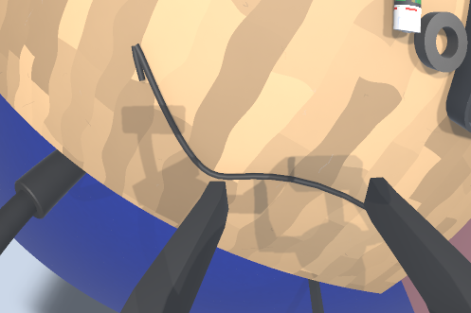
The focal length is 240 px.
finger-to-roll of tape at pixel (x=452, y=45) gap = 21.7 cm.
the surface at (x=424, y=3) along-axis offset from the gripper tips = 9.9 cm.
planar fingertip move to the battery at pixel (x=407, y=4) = 10.1 cm right; 12.8 cm up.
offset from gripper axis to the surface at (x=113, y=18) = 17.5 cm left; 12.3 cm up.
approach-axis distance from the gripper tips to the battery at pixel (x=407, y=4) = 7.5 cm.
